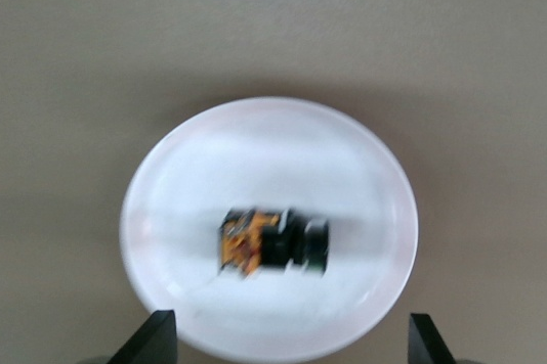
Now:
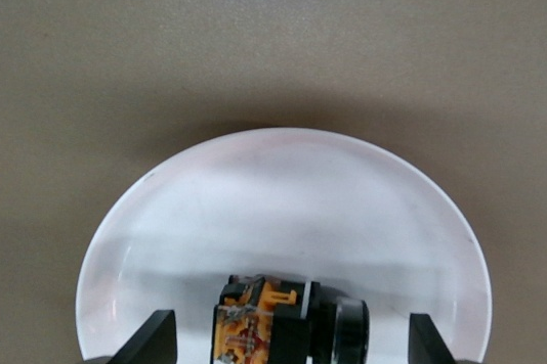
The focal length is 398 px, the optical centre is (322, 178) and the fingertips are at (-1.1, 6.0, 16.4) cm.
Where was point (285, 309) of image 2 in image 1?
[269, 227]
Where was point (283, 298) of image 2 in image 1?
[267, 220]
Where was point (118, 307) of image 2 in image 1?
[151, 237]
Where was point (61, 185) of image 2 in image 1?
[101, 151]
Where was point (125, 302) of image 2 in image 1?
[155, 233]
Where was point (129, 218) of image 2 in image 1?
[154, 171]
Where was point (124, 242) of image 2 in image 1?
[151, 190]
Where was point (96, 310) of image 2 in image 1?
[135, 240]
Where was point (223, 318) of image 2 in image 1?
[226, 235]
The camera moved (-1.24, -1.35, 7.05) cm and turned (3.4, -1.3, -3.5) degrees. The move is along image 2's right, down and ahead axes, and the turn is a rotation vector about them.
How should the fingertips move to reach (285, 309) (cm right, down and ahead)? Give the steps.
In image 1: (269, 227)
Lens distortion: small
With the camera's turn undone = (269, 227) rotated by (-3.4, 1.3, 3.5) degrees = (274, 248)
Parallax in y = 248 − 309 = -61 px
Pixels from centre = 248 − 178 = 70 px
Depth = (focal length × move down − pixels from centre × move ahead) ÷ parallax = (398 × (-1.35) − 70 × 7.05) ÷ (-61) = (-537.3 − 493.5) ÷ (-61) = -1030.8 ÷ (-61) = 16.9 cm
Right of the camera = (x − centre x) × depth ÷ focal length = (285 − 322) × 16.9 ÷ 398 = -1.6 cm
Down from the camera = (y − centre y) × depth ÷ focal length = (309 − 178) × 16.9 ÷ 398 = 5.6 cm
From the fingertips = (right, down, depth) − fingertips = (-1.6, 5.6, 16.9) − (-1.1, 6.0, 16.4) = (-0.5, -0.4, 0.5) cm
If I closed now, would that point be between the fingertips? maybe
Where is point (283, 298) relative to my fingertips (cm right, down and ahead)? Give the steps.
In image 1: (267, 220)
Lens distortion: small
With the camera's turn undone = (267, 220) rotated by (-3.4, 1.3, 3.5) degrees = (273, 241)
Parallax in y = 241 − 298 = -57 px
Pixels from centre = 241 − 178 = 63 px
Depth = (focal length × move down − pixels from centre × move ahead) ÷ parallax = (398 × (-1.35) − 63 × 7.05) ÷ (-57) = (-537.3 − 444.15) ÷ (-57) = -981.45 ÷ (-57) = 17.2 cm
Right of the camera = (x − centre x) × depth ÷ focal length = (283 − 322) × 17.2 ÷ 398 = -1.7 cm
Down from the camera = (y − centre y) × depth ÷ focal length = (298 − 178) × 17.2 ÷ 398 = 5.2 cm
From the fingertips = (right, down, depth) − fingertips = (-1.7, 5.2, 17.2) − (-1.1, 6.0, 16.4) = (-0.6, -0.8, 0.8) cm
If I closed now, would that point be between the fingertips? maybe
